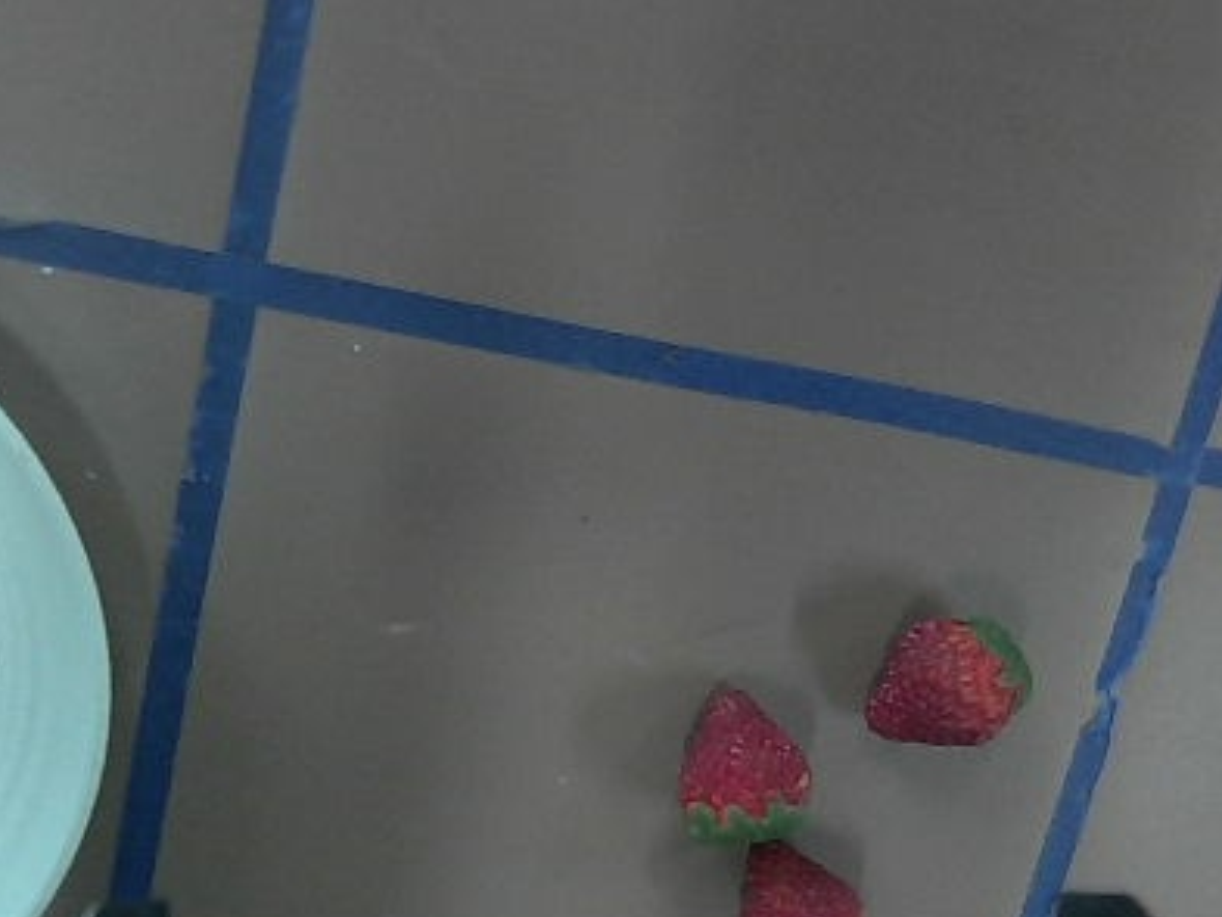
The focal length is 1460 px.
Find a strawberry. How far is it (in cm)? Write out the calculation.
Location: (953, 685)
Edges: (878, 682), (1030, 682)
Apparent size = 1030 − 878 = 152 px
True size ≈ 3.5 cm
Distance = focal length × true size / apparent size = 1460 × 3.5 / 152 = 33.6 cm
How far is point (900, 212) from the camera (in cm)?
33.7
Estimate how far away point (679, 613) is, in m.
0.354
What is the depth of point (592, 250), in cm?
32.7
